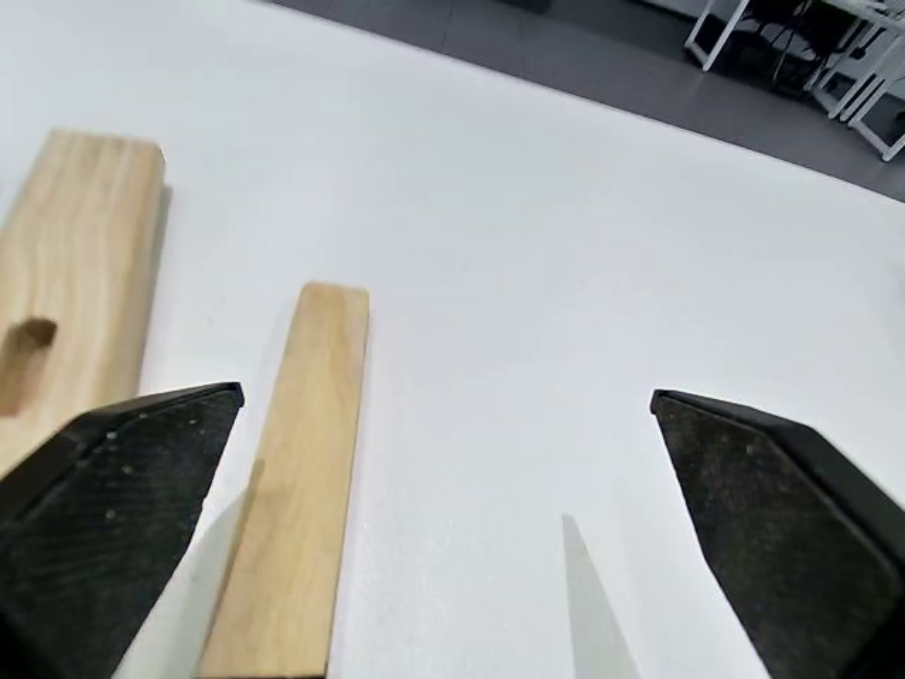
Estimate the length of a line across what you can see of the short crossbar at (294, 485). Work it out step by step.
Actual span: about 2.6 cm
Edges: (250, 475), (348, 499)
Apparent span = sqrt((348 - 250)^2 + (499 - 475)^2) = 101 px
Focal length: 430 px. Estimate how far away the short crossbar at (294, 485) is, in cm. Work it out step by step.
Distance from the camera = focal length * actual span / apparent span = 430 * 2.6 / 101 = 11.1 cm
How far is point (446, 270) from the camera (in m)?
0.190
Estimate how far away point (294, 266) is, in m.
0.168
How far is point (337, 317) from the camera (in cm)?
15.0
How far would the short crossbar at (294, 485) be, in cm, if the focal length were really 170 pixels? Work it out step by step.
Distance from the camera = focal length * actual span / apparent span = 170 * 2.6 / 101 = 4.4 cm
